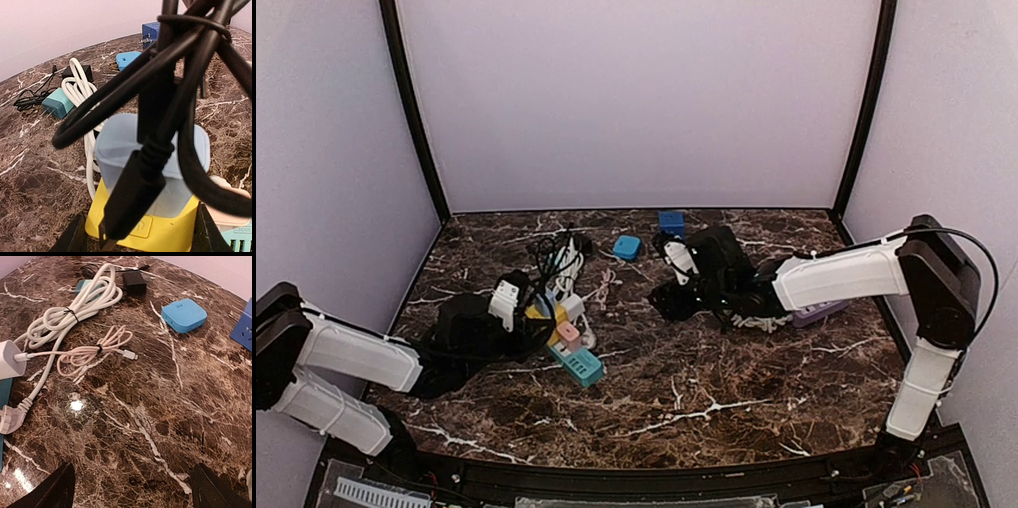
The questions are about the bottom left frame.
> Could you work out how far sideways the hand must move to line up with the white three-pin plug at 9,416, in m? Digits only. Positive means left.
0.144
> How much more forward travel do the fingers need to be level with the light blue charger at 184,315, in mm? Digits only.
215
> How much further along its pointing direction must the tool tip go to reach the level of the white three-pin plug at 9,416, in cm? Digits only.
7.6
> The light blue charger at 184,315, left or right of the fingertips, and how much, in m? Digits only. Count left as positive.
-0.078
